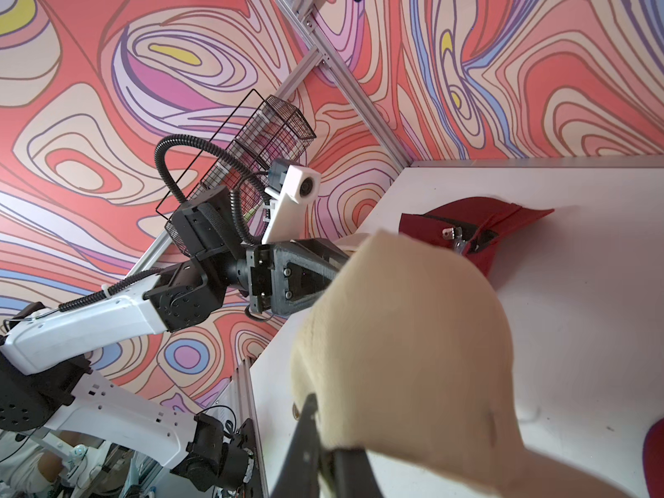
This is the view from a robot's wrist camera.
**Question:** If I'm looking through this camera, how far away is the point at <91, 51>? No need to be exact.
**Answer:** roughly 56 cm

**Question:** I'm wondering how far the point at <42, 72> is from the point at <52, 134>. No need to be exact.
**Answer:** roughly 11 cm

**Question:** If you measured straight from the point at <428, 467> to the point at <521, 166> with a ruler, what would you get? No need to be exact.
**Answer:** roughly 60 cm

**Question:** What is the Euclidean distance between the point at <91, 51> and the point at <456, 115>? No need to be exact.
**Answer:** roughly 76 cm

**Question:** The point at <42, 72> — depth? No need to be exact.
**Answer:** roughly 54 cm

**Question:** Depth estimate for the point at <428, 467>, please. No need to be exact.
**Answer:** roughly 8 cm

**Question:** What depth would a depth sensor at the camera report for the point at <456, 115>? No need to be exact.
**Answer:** roughly 59 cm

